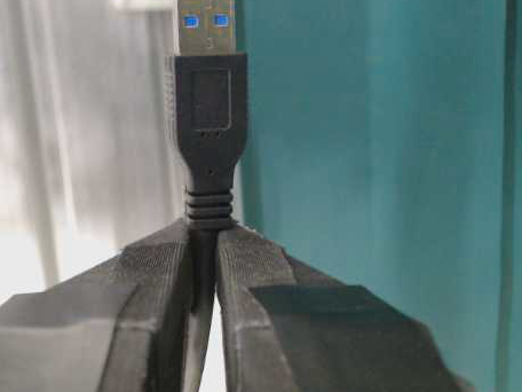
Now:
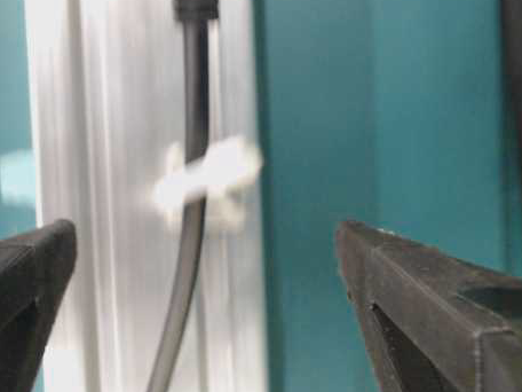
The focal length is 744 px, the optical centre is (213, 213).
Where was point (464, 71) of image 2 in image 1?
out of view
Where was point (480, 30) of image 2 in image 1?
out of view
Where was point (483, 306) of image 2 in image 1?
on the gripper
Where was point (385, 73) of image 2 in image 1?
out of view
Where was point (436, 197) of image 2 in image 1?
out of view
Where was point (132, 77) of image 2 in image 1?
out of view
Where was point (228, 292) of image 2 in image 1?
hidden
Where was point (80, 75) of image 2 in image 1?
out of view
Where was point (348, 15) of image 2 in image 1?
out of view
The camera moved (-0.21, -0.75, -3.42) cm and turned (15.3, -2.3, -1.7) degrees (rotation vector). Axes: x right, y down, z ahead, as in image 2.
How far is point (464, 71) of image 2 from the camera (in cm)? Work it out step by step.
In image 1: out of view, so can't triangulate
Depth ~ 24.5 cm
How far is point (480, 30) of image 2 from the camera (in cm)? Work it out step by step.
In image 1: out of view, so can't triangulate
Depth ~ 24.6 cm
